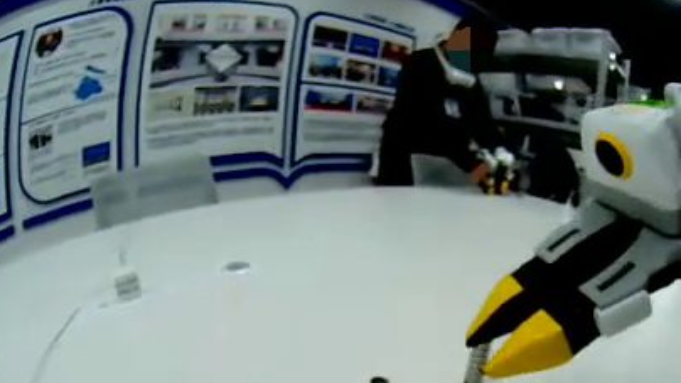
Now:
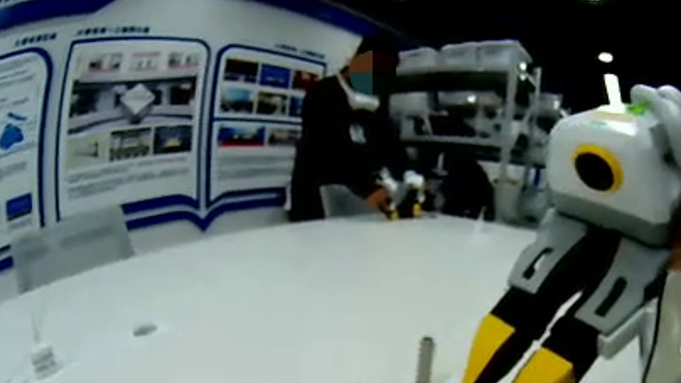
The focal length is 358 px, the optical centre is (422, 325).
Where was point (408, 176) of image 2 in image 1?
[499, 153]
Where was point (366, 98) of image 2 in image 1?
[463, 74]
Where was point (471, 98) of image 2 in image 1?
[558, 83]
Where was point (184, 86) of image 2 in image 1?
[271, 49]
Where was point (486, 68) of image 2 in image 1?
[576, 55]
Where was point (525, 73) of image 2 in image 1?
[614, 63]
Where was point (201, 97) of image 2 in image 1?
[289, 60]
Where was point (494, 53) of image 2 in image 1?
[585, 40]
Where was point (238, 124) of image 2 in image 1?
[326, 88]
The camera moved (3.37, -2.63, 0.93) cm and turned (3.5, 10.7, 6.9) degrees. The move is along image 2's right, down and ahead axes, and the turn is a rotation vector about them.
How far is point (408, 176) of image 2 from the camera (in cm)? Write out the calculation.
Match in image 1: (499, 153)
Lens distortion: too large to triangulate
Depth by eye ≈ 144.7 cm
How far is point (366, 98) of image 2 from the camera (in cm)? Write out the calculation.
Match in image 1: (463, 74)
Lens distortion: too large to triangulate
Depth by eye ≈ 127.2 cm
